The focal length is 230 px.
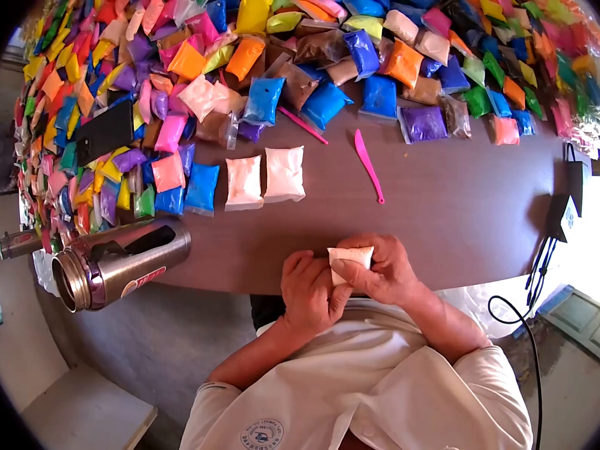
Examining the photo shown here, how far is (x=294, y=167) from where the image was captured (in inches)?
11.38

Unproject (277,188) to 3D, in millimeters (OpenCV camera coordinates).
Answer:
(-29, -47, 295)

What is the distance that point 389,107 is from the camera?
0.871ft

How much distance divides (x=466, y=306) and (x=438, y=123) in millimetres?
445

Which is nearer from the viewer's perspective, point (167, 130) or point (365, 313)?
point (167, 130)

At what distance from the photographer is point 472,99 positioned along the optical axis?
24.0 centimetres

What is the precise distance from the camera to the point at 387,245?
0.237 m

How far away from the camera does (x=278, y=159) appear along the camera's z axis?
11.31 inches

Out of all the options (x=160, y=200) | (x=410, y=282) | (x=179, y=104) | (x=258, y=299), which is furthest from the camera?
(x=258, y=299)

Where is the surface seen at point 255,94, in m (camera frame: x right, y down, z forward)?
(-0.059, -0.165, 0.255)

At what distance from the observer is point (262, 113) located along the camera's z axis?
0.262 m

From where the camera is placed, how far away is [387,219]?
0.299 m

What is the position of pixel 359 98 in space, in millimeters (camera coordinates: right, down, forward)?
(81, -179, 280)

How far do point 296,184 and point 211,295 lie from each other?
2.842ft

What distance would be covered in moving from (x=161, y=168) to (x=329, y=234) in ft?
0.866

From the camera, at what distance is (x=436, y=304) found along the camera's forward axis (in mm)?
255

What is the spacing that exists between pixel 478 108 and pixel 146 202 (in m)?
0.543

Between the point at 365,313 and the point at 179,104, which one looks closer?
the point at 179,104

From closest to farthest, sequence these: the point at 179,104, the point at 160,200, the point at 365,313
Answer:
1. the point at 179,104
2. the point at 160,200
3. the point at 365,313

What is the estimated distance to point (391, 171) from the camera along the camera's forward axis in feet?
0.942

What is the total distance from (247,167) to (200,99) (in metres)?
0.123

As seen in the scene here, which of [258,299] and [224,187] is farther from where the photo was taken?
[258,299]

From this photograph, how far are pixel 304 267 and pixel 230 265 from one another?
0.114 m
